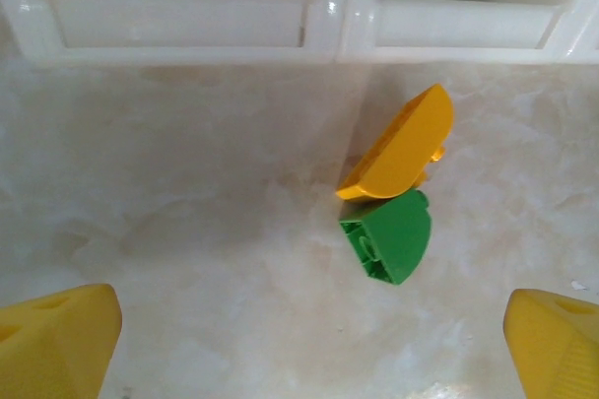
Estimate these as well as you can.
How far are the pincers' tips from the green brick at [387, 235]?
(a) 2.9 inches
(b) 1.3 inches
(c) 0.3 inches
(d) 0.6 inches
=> (a) 2.9 inches
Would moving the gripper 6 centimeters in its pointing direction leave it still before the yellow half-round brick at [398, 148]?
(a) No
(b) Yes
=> (b) Yes
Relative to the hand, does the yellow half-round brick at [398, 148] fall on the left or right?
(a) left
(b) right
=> (b) right
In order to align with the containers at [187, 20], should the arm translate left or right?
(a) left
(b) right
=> (a) left
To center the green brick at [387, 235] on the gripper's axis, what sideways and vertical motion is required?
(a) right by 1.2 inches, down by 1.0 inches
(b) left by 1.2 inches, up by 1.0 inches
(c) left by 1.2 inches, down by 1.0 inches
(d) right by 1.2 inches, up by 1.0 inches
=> (a) right by 1.2 inches, down by 1.0 inches
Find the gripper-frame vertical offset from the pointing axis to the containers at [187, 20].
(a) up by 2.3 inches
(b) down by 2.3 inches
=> (a) up by 2.3 inches
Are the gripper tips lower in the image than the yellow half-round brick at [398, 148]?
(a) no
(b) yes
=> (b) yes
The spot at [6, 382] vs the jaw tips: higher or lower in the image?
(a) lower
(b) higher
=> (a) lower
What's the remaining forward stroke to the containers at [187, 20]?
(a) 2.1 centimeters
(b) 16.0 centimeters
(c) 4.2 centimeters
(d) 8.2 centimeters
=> (d) 8.2 centimeters
